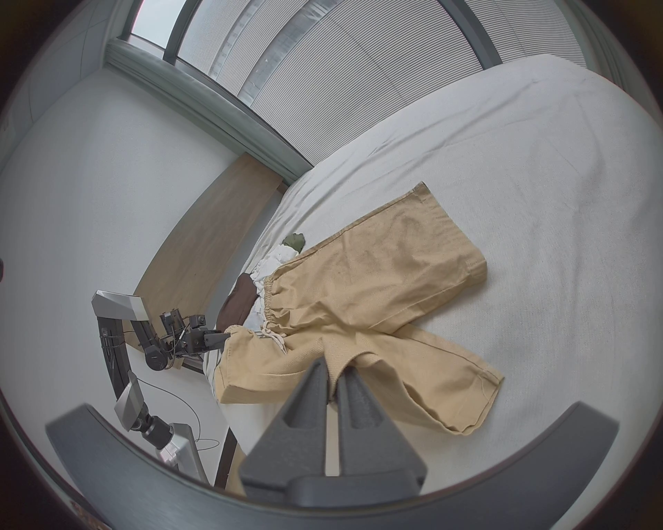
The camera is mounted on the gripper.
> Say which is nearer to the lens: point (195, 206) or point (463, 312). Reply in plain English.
Looks like point (463, 312).
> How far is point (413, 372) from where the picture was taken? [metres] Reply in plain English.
Somewhere near 0.178 m.
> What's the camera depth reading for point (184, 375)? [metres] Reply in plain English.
That's 0.754 m.
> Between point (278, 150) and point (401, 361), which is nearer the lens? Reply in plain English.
Point (401, 361) sits closer.
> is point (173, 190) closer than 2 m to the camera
yes
